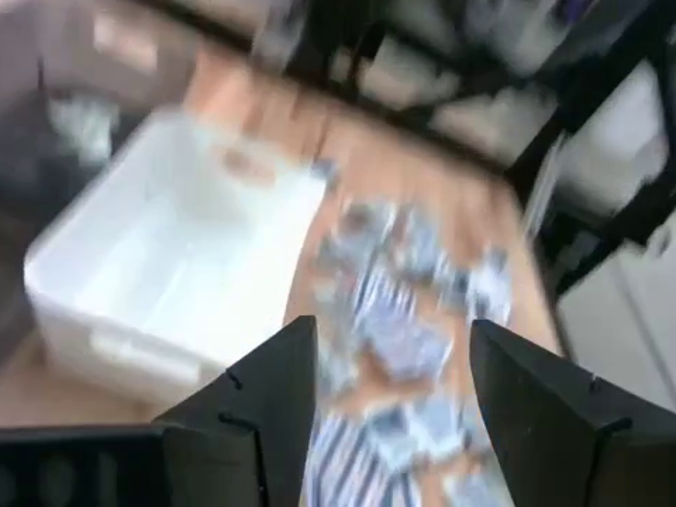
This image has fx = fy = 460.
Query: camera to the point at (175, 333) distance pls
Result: 12.7 in
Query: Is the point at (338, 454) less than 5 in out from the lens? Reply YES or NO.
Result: NO
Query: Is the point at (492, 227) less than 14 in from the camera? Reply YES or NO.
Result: NO
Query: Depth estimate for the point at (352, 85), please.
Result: 27.0 in
